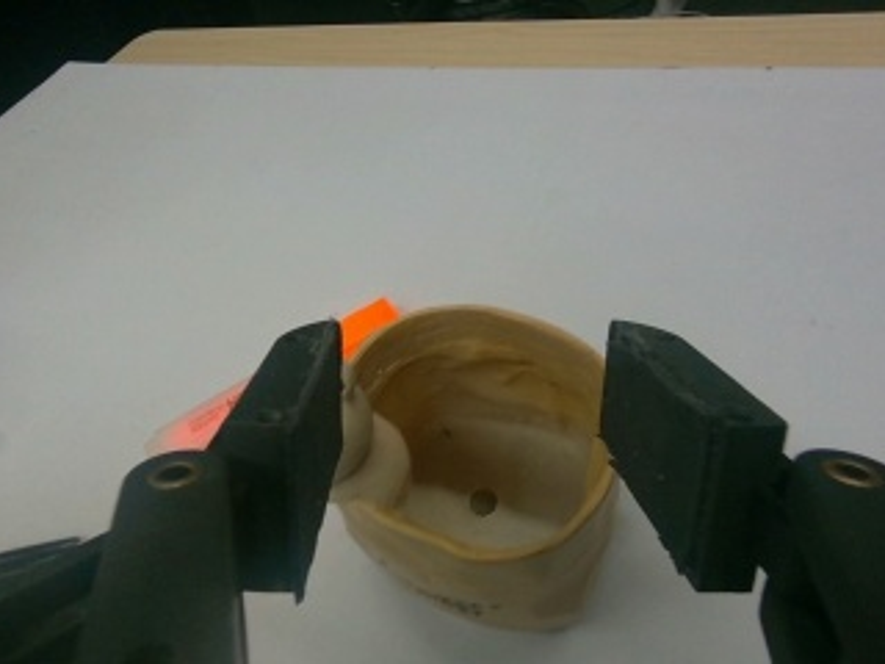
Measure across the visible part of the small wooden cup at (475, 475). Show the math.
Physical span ~ 8.2 cm
Edges: (457, 612), (498, 310)
Span in the image = sqrt((498 - 457)**2 + (612 - 310)**2) = 305 px
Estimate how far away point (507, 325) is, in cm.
16.2
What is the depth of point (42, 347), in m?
0.32
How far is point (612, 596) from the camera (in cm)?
18.1
